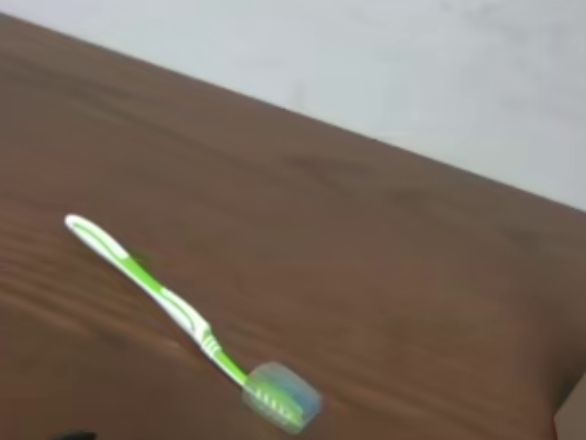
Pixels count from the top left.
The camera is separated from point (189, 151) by 49cm.
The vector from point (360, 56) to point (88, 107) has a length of 24cm.
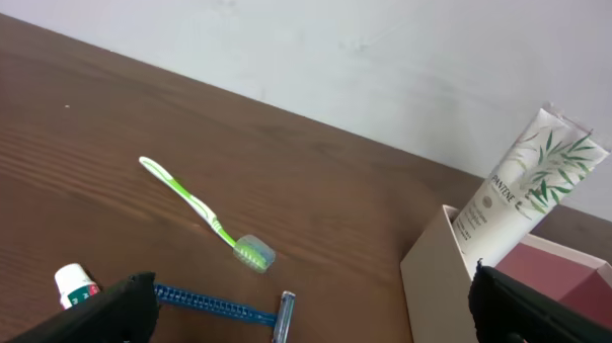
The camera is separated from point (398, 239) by 40cm.
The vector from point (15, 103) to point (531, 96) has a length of 75cm.
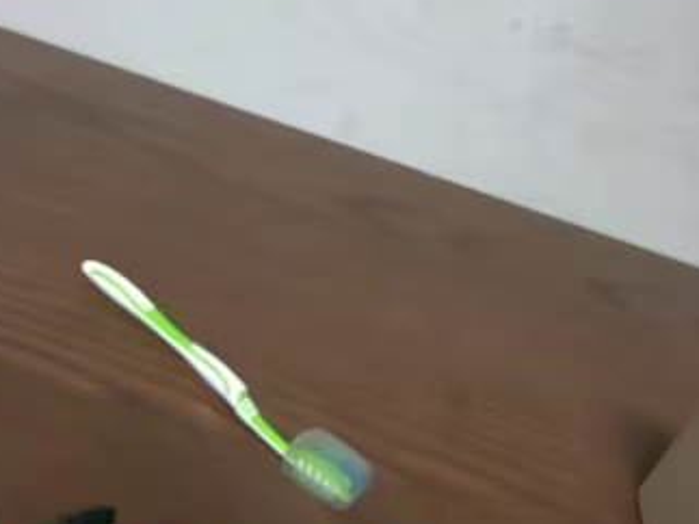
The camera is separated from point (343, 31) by 57cm.
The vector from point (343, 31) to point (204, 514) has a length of 40cm.
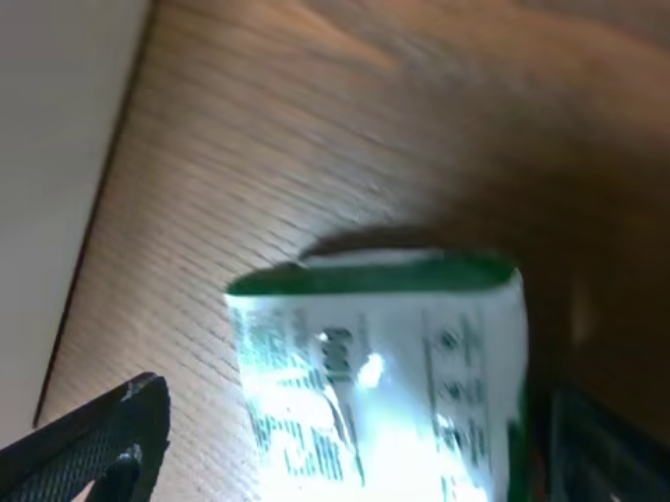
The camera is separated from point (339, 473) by 8cm.
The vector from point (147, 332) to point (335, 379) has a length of 8cm.
